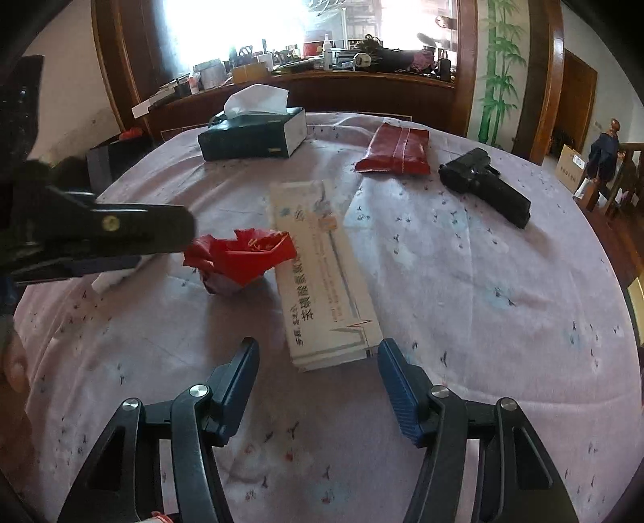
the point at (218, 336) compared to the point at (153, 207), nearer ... the point at (153, 207)
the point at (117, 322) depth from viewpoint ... 15.8 cm
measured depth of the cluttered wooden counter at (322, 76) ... 44.6 cm
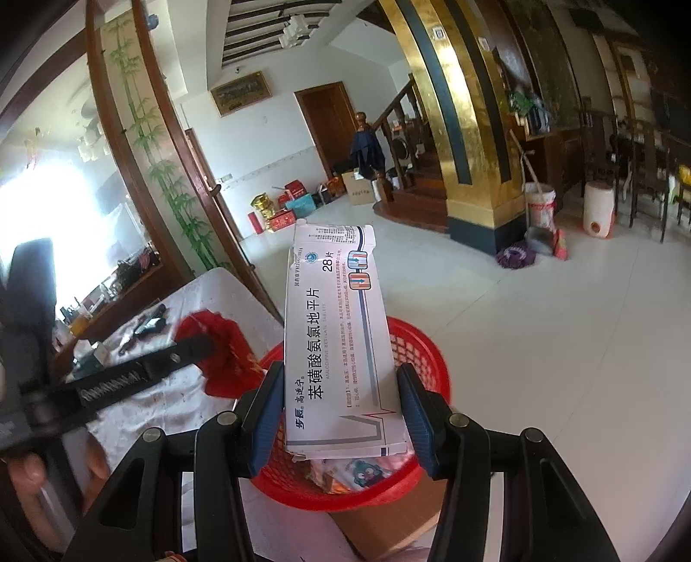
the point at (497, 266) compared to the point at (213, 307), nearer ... the point at (213, 307)
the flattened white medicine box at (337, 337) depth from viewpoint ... 12.9 cm
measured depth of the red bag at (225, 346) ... 18.0 cm
